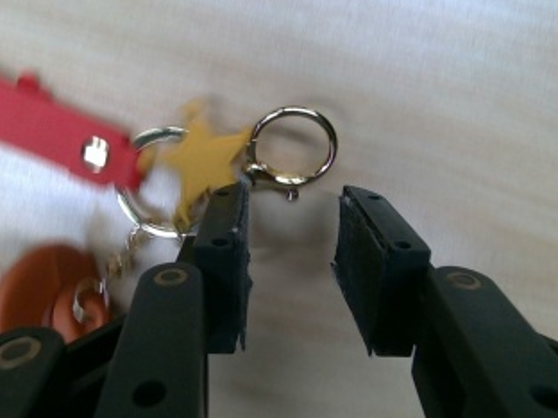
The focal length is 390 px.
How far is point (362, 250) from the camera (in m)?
0.082
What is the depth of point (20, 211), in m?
0.114
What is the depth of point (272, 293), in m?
0.122
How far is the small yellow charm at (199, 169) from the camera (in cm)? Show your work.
True span ~ 1.9 cm
Edge pixels: (165, 151), (226, 185)
Span in the image = sqrt((226 - 165)**2 + (185 - 151)**2) = 70 px
Depth = focal length * true span / span in the image = 390 * 1.9 / 70 = 10.6 cm
